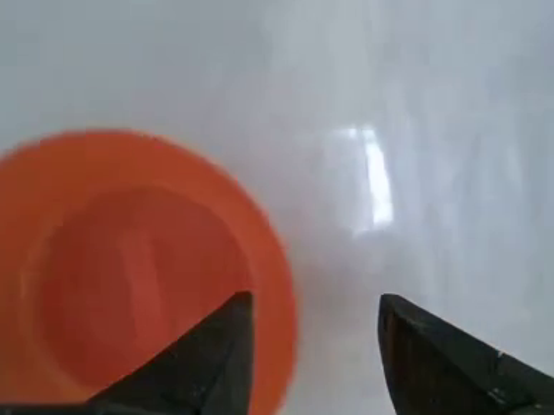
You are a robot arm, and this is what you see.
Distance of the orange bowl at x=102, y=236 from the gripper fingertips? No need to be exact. Approximately 10cm.
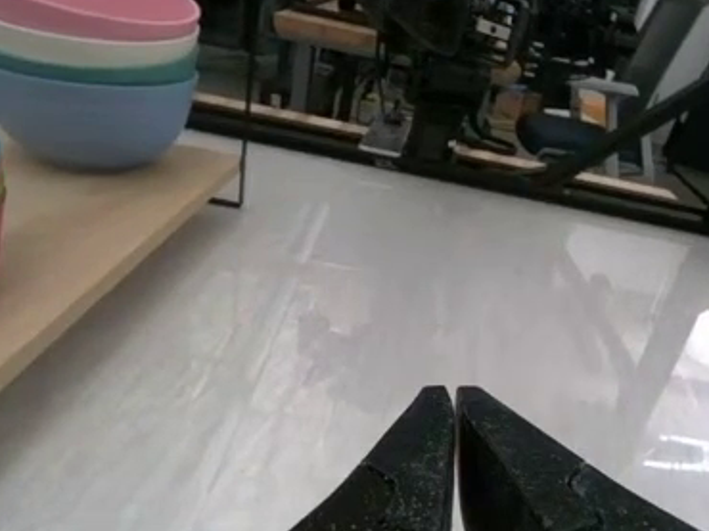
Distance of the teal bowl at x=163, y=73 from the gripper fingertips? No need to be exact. Approximately 39cm.
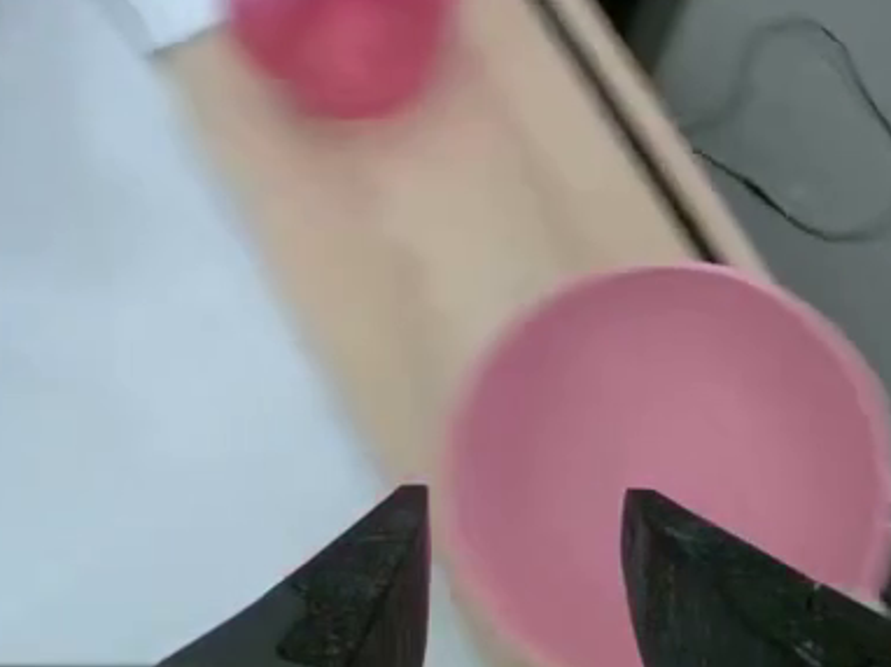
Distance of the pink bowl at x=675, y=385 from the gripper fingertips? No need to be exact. Approximately 20cm.
